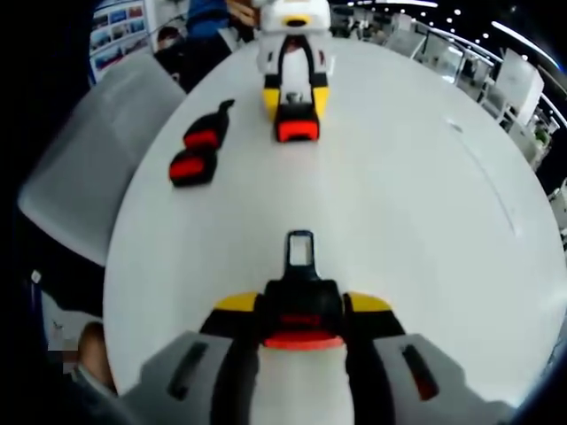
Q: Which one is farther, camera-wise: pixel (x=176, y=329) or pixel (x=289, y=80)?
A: Farther: pixel (x=289, y=80)
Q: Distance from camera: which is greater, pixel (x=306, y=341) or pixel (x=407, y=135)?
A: The more distant is pixel (x=407, y=135).
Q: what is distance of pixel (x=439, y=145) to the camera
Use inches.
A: Depth: 8.4 in.
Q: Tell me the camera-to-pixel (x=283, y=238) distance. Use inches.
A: I'd estimate 5.9 in.
